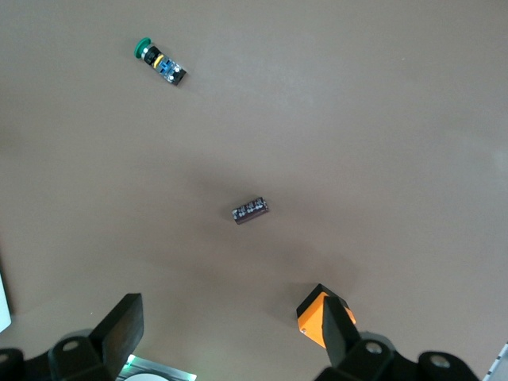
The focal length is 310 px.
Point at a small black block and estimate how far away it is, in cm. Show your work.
Location: (250, 211)
Endpoints: (233, 218), (266, 203)
Span in the image = √((266 − 233)² + (218 − 203)²) = 36 px
Real span ≈ 6.5 cm
Depth = focal length × real span / span in the image = 310 × 6.5 / 36 = 56.0 cm
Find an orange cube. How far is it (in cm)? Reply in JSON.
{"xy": [311, 321], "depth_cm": 55.3}
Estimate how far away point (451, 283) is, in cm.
59.9
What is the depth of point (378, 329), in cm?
62.4
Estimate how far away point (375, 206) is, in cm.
56.8
